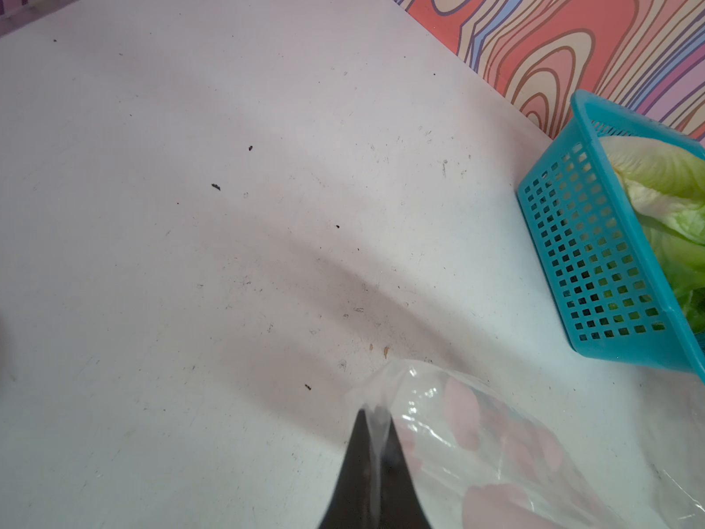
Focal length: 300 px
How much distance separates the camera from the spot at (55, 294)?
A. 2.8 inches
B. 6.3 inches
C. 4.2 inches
B
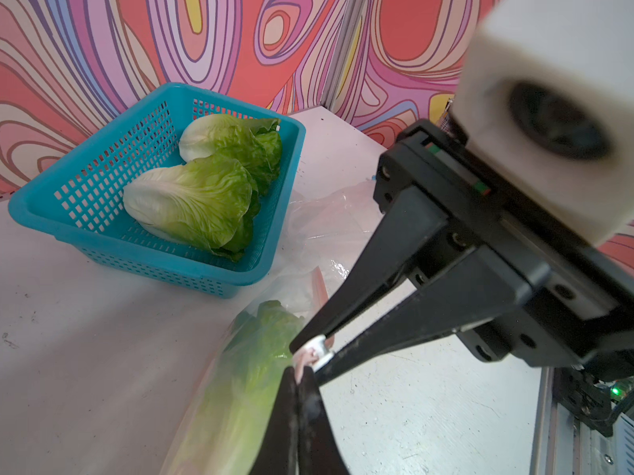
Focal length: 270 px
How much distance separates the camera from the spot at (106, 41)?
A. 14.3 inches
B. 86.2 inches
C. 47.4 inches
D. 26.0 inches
A
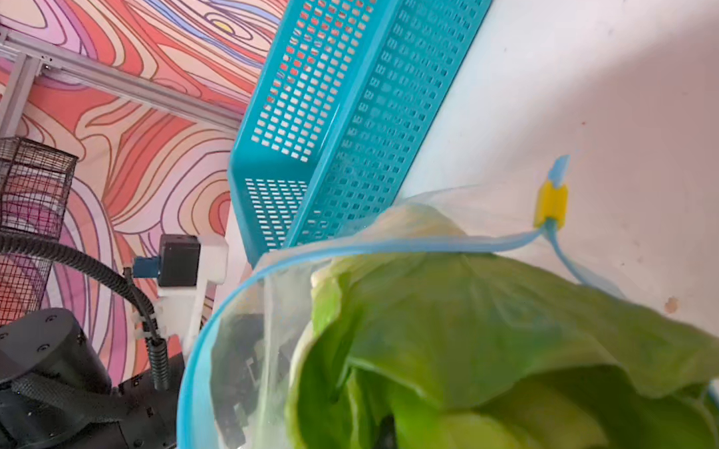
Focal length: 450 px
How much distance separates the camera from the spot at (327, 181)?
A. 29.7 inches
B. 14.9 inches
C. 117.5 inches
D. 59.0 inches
B
